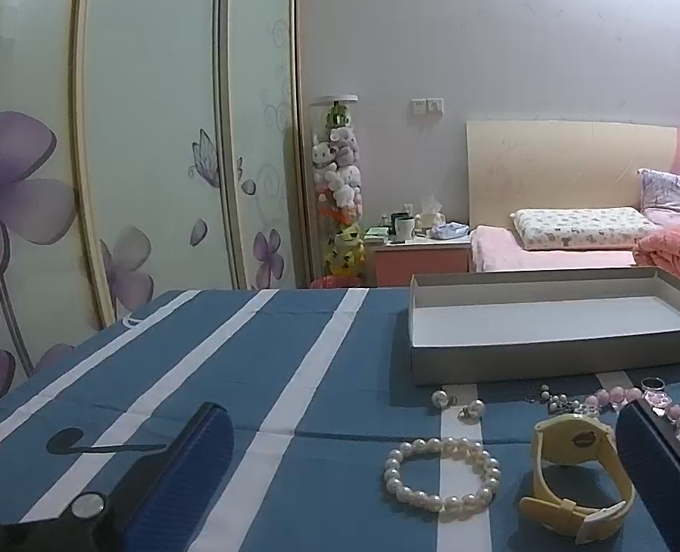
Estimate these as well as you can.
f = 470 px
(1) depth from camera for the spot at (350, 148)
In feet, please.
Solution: 7.3 ft
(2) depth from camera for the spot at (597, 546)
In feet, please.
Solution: 0.6 ft
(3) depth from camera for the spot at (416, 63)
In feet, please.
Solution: 7.2 ft
